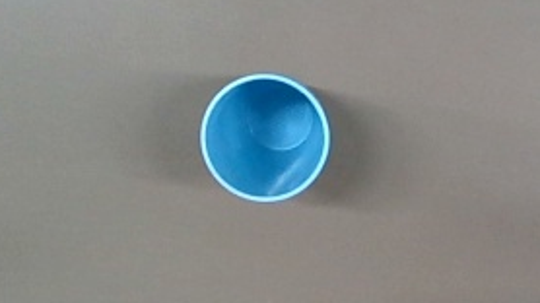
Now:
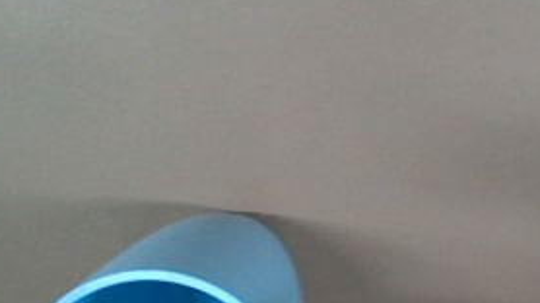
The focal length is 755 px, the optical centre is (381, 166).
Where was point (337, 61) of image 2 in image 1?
[346, 0]
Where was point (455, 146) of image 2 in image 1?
[408, 48]
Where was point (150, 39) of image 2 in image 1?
out of view
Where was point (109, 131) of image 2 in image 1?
[221, 35]
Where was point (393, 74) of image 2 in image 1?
[376, 8]
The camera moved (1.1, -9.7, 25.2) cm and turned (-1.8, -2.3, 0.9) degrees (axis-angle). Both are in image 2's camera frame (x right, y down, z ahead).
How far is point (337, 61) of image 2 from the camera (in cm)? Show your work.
Match in image 1: (346, 0)
Lens distortion: small
Corrected for the turn = (346, 0) rotated by (1.8, 2.3, -0.9) degrees = (373, -25)
Parallax in y = -25 − 61 = -86 px
Pixels from centre = -25 − 166 = -191 px
Depth = (focal length × move down − pixels from centre × move ahead) ÷ parallax = (755 × (-9.7) − (-191) × 25.2) ÷ (-86) = (-7323.5 − (-4813.2)) ÷ (-86) = -2510.3 ÷ (-86) = 29.2 cm
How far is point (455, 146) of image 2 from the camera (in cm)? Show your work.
Match in image 1: (408, 48)
Lens distortion: small
Corrected for the turn = (408, 48) rotated by (1.8, 2.3, -0.9) degrees = (437, 23)
Parallax in y = 23 − 146 = -123 px
Pixels from centre = 23 − 166 = -143 px
Depth = (focal length × move down − pixels from centre × move ahead) ÷ parallax = (755 × (-9.7) − (-143) × 25.2) ÷ (-123) = (-7323.5 − (-3603.6)) ÷ (-123) = -3719.9 ÷ (-123) = 30.2 cm
